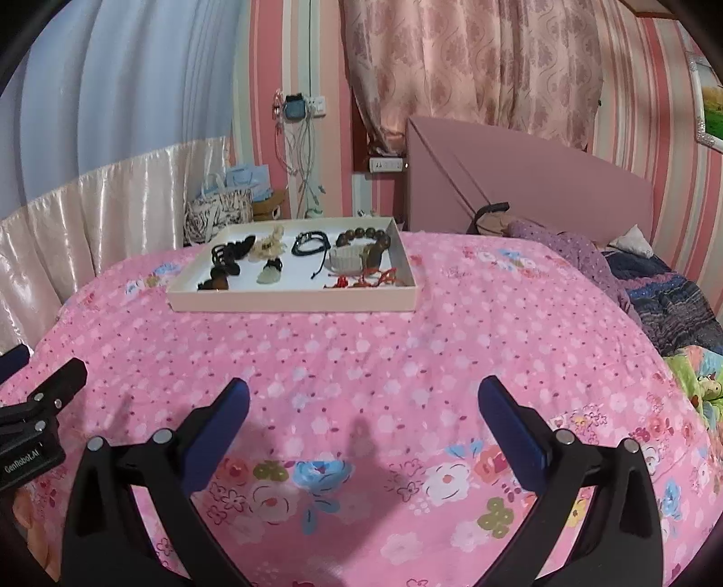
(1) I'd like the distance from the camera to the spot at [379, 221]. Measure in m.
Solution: 0.499 m.
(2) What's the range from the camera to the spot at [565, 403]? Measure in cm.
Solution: 19.6 cm.
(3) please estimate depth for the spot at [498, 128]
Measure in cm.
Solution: 98.4 cm.
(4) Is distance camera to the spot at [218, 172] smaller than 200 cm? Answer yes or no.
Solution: Yes.
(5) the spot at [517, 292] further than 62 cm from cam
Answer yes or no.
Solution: No.
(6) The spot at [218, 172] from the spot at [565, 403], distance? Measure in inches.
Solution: 54.1 in.
